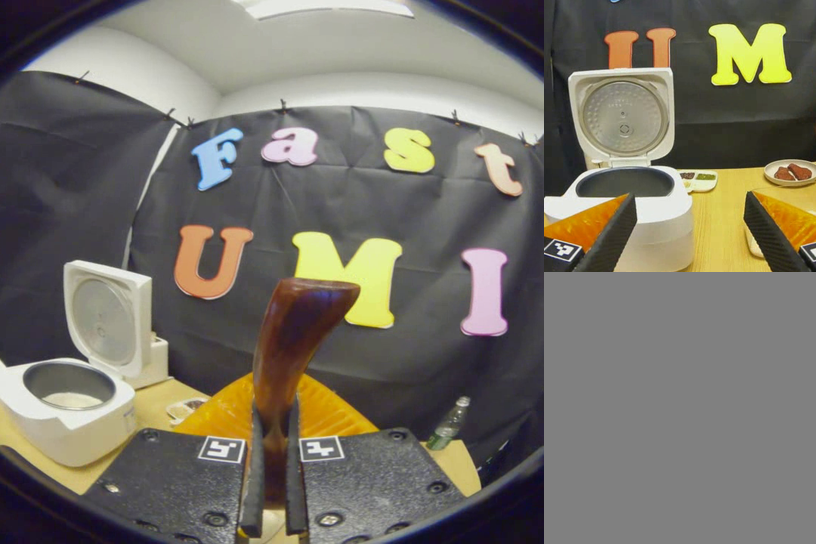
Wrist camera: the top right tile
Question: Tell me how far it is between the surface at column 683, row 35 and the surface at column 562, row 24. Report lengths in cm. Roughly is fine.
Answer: Somewhere around 63 centimeters.

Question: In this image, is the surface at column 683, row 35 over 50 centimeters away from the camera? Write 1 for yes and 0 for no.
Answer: 1

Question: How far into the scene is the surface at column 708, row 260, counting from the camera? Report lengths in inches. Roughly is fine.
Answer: Estimated at 15 inches.

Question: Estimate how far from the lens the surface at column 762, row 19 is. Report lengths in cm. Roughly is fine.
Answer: 83 centimeters from the camera.

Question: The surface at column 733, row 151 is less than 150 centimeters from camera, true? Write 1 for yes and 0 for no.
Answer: 1

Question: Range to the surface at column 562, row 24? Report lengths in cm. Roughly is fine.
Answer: 91 centimeters, roughly.

